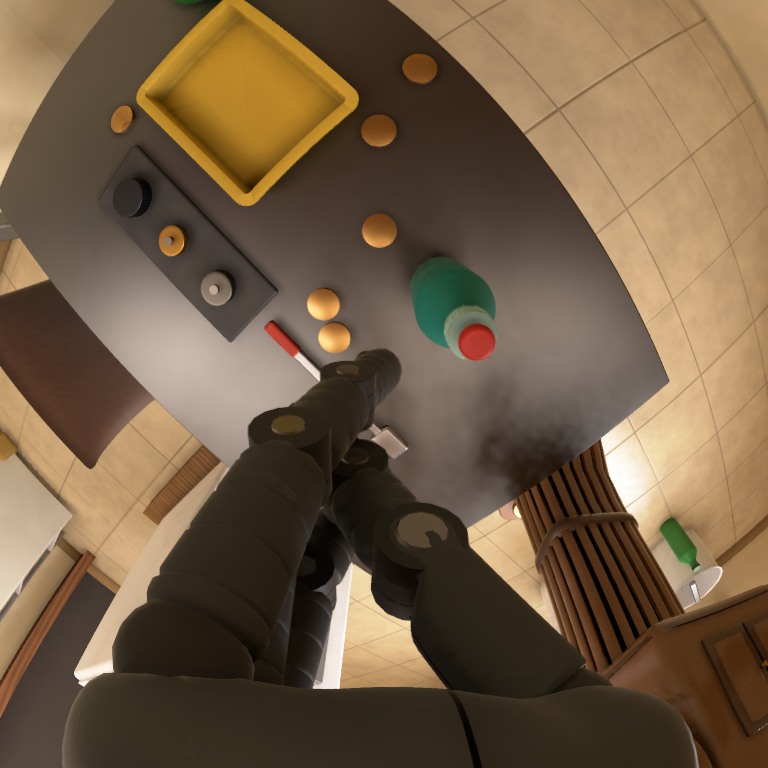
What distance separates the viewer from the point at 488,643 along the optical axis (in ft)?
0.179

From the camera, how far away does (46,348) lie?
32.62 inches

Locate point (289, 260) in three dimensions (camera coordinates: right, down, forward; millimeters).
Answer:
(-115, -150, 443)

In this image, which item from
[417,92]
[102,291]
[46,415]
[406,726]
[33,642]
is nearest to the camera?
[406,726]

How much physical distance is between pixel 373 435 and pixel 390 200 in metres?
0.308

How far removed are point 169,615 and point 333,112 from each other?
43.6 centimetres

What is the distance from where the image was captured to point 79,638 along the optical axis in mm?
1617

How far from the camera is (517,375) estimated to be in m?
0.497

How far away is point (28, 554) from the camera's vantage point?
4.376 ft

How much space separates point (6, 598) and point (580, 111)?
329.2 centimetres

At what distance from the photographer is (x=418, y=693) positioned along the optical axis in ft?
0.105

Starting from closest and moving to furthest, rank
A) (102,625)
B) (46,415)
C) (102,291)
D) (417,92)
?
(417,92) < (102,291) < (46,415) < (102,625)

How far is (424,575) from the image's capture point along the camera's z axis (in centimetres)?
7.0

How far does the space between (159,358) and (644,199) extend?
1.511 meters

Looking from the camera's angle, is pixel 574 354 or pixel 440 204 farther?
pixel 574 354

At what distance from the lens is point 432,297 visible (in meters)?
0.318

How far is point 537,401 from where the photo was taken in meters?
0.512

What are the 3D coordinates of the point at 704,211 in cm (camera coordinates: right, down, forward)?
(125.5, -67.6, 103.4)

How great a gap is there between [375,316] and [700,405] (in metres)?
1.753

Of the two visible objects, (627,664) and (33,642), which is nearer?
(627,664)

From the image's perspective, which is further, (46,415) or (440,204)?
(46,415)

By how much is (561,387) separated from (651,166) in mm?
1169

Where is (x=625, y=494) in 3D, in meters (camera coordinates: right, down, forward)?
(1.186, 0.543, 1.585)
